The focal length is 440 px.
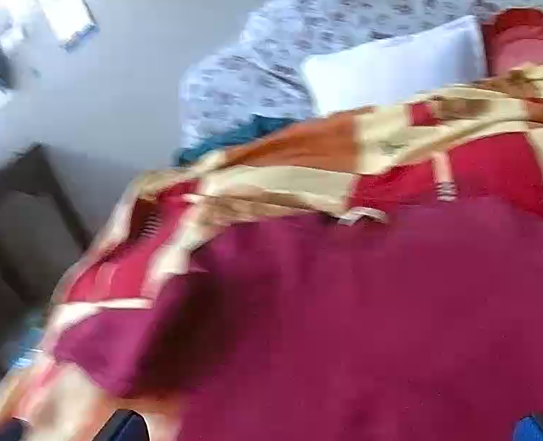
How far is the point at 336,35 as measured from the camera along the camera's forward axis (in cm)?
100.1

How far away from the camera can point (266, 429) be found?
0.331 m

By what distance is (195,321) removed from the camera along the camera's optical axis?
447 millimetres

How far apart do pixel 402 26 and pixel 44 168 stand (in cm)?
163.7

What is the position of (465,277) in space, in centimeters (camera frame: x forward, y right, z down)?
(34.0, 16.2, 4.5)

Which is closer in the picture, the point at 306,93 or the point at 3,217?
the point at 306,93

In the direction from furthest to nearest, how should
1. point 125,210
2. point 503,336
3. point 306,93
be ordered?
point 306,93, point 125,210, point 503,336

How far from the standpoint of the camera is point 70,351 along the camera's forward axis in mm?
496

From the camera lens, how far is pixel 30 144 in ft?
6.060

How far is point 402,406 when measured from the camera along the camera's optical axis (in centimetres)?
28.9

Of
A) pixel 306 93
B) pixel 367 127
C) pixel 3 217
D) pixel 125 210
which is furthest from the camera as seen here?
pixel 3 217

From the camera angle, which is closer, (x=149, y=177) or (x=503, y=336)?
(x=503, y=336)

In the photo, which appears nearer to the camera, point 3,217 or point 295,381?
point 295,381

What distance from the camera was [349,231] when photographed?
0.473 metres

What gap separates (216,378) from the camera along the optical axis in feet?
1.323

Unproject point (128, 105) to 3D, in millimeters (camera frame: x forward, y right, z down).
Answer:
(1618, -560, -456)

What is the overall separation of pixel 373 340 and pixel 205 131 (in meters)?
0.937

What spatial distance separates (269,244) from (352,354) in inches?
7.01

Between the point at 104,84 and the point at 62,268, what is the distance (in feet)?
3.400

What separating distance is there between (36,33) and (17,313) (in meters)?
1.656

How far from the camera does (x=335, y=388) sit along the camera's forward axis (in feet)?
1.096

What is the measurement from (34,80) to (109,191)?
0.626 m

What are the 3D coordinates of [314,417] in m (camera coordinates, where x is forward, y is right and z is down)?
(0.320, 0.031, 0.155)
